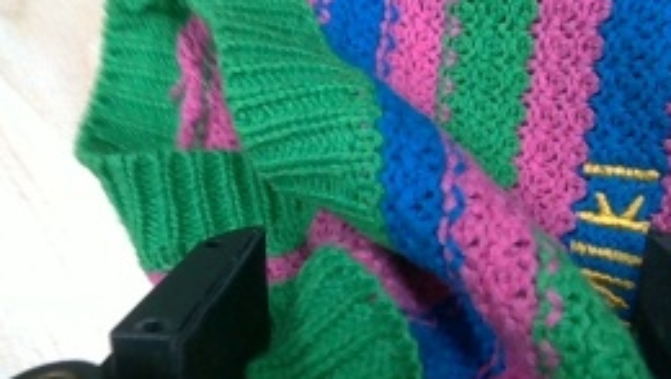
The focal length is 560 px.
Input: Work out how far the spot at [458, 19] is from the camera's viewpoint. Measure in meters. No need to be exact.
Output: 0.10 m
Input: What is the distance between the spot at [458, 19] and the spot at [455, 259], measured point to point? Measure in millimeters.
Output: 50 mm
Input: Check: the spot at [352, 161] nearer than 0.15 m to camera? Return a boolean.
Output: True
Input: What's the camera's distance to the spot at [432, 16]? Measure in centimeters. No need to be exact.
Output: 11 cm
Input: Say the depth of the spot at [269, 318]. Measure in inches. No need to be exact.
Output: 4 in
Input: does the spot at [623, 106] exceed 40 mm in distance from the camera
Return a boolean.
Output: True
